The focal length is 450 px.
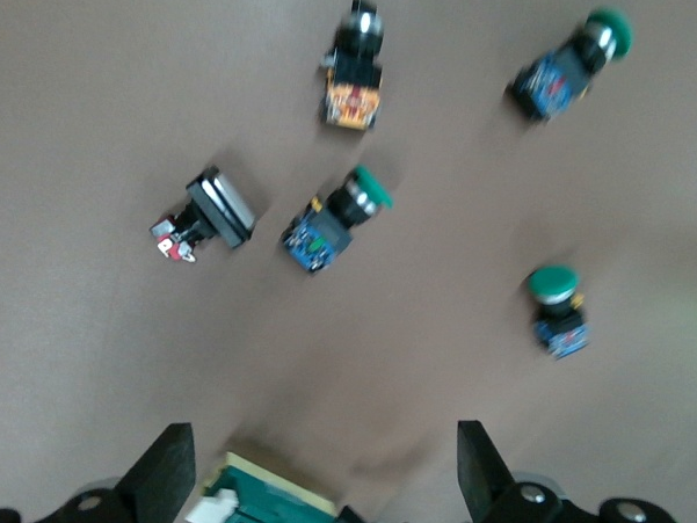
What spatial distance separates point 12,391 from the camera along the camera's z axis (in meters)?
0.329

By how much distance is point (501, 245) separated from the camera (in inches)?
14.67

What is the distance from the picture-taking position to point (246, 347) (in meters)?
0.356

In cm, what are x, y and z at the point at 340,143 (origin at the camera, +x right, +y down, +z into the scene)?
(-0.6, -8.4, 31.9)

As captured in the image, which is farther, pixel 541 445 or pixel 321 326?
pixel 541 445

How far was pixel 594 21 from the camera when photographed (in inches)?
12.16

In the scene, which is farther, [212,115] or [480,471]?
[212,115]

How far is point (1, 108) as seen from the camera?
273 mm

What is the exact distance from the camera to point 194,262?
32.6cm

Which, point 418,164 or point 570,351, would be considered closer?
point 418,164

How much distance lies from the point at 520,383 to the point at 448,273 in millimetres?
146

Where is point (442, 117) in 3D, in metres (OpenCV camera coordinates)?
(0.069, -0.105, 0.328)

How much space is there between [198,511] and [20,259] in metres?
0.227

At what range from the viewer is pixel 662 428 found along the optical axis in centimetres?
49.0

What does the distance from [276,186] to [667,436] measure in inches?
20.25

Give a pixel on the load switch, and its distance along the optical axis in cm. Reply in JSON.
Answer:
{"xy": [273, 509], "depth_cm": 36.4}

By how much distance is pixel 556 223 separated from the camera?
37.7cm

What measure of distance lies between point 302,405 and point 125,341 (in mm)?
150
